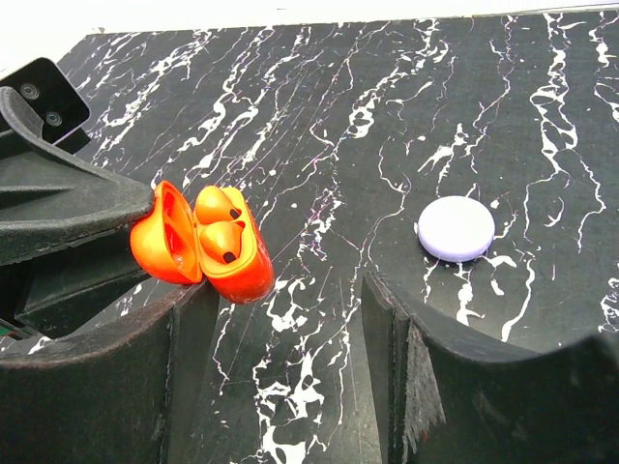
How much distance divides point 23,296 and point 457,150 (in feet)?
0.994

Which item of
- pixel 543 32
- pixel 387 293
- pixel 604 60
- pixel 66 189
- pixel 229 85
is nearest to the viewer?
pixel 387 293

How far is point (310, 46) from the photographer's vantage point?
46.2 centimetres

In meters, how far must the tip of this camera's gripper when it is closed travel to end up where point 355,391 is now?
0.115

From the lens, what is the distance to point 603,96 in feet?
1.013

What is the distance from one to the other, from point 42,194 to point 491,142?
12.07 inches

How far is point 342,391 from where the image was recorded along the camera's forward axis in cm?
22.9

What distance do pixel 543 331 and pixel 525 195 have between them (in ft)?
0.335

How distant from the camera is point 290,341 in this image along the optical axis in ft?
0.839

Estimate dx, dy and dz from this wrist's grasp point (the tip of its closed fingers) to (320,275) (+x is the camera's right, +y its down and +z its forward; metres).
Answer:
(0.016, 0.012, 0.129)

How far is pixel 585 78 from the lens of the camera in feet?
1.062

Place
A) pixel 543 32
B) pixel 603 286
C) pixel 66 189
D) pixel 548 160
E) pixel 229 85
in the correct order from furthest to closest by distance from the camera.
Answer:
pixel 229 85 → pixel 543 32 → pixel 548 160 → pixel 603 286 → pixel 66 189

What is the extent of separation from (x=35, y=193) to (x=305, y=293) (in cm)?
17.7

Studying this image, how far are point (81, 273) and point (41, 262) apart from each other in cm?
2.5

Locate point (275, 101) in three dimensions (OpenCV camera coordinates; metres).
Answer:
(-0.038, -0.147, 0.416)

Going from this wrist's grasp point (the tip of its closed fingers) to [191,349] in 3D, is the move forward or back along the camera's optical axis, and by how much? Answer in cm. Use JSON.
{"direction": "back", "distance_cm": 4.0}

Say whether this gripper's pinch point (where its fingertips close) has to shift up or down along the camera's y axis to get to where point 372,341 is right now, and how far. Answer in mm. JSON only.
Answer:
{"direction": "down", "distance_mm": 19}

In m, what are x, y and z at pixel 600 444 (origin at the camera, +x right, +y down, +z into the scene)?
(0.028, 0.020, 0.037)

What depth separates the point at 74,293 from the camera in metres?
0.146

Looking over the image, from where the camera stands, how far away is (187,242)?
13.2cm

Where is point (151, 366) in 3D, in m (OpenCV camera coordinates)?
(-0.034, 0.028, 0.081)

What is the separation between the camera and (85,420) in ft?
0.190

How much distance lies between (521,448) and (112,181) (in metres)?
0.138

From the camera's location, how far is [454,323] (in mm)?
92

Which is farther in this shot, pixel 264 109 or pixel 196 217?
pixel 264 109

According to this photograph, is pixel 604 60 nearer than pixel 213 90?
Yes
